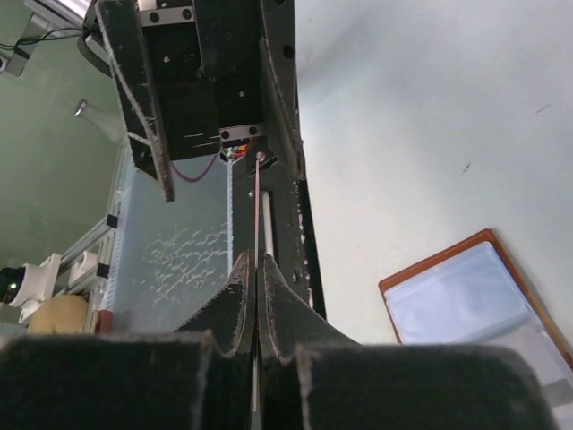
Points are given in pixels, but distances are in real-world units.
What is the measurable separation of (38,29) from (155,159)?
2.371 ft

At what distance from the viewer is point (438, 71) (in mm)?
409

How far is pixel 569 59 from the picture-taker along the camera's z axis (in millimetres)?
324

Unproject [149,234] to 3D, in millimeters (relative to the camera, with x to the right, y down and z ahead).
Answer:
(-260, 37, 717)

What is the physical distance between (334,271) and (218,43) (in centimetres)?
25.0

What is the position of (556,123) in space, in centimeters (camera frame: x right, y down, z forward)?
(20.9, -7.1, 31.2)

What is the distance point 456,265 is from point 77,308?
746mm

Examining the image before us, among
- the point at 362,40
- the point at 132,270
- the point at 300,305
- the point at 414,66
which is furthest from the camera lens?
the point at 132,270

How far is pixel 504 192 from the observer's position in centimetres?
31.8

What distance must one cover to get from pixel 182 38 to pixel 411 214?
0.248 meters

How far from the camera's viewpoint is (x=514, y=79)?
34.9cm

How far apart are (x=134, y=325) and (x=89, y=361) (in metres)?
0.664

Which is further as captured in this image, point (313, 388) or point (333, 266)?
point (333, 266)

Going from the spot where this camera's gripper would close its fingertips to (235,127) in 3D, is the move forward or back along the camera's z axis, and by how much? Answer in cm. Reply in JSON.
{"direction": "forward", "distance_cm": 12.0}

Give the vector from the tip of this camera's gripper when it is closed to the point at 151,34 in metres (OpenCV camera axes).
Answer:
(-0.072, -0.128, 0.083)

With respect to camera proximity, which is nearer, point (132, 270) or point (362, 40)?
point (362, 40)

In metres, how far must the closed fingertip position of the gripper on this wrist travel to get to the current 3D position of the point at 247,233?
0.368

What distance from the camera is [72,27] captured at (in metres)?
0.653

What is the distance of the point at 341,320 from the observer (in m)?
0.374

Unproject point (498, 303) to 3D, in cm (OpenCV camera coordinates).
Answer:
(15.3, 6.4, 28.8)

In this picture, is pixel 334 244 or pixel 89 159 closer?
pixel 334 244

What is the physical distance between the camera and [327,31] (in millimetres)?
573

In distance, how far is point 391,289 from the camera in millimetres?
343

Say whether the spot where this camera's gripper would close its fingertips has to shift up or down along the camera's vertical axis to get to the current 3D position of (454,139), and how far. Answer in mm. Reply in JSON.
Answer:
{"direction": "up", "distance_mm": 87}

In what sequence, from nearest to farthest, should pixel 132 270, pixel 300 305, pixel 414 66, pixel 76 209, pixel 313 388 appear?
pixel 313 388, pixel 300 305, pixel 414 66, pixel 132 270, pixel 76 209

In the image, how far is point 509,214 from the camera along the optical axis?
30.9 centimetres

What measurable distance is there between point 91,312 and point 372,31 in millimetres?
718
